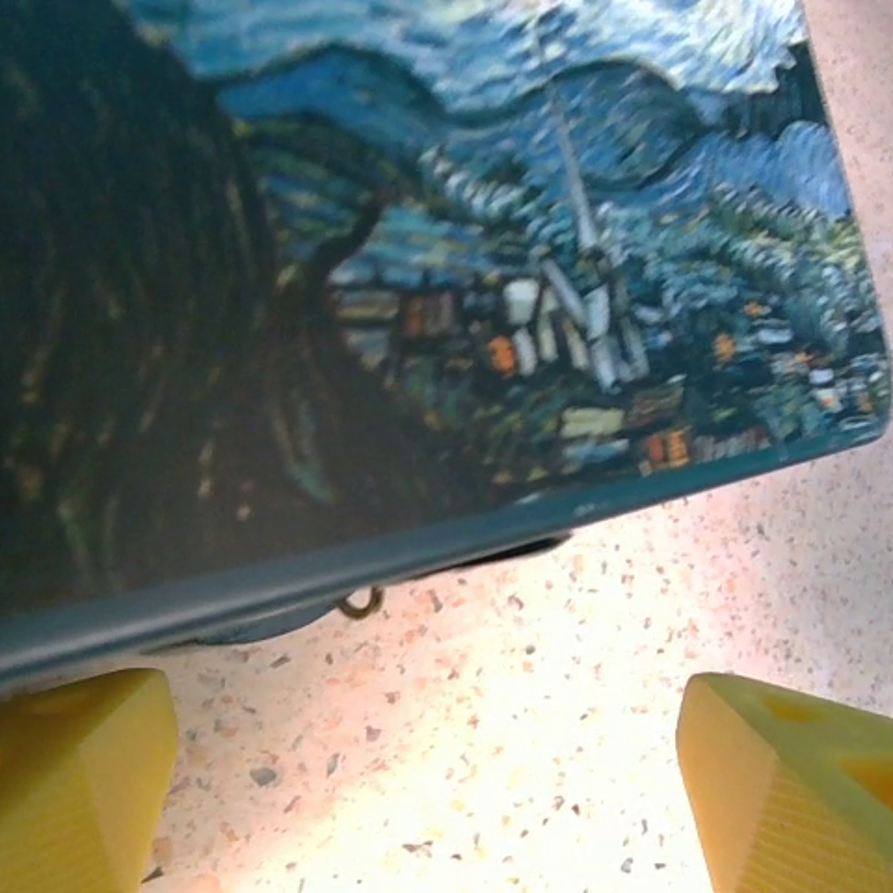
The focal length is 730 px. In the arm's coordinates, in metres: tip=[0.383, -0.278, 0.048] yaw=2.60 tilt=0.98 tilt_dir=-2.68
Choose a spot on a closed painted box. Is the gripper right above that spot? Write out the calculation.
Closed painted box: pixel (380, 279)
Spot straight below the gripper: (289, 701)
Error right in the image ≈ -0.034 m (as if seen from straight overhead; perspective puts the point's pixel right of the landing spot)
Error up in the image ≈ 0.033 m
Image right, in the arm's axes = (cos(yaw), sin(yaw)) = (cos(2.60), sin(2.60)) = (-0.857, 0.516)
Image up, in the arm's axes = (-sin(yaw), cos(yaw)) = (-0.516, -0.857)
Move = error right × image right + error up × image up = -0.034 × (-0.857, 0.516) + 0.033 × (-0.516, -0.857) = (0.012, -0.046) m
Goal = tip + move = (0.383, -0.278) + (0.012, -0.046) = (0.395, -0.324) m
Distance to move = √(0.012² + (-0.046)²) = 0.048 m
Lined up (within 0.02 m)? 0.048 ≥ 0.02, so no
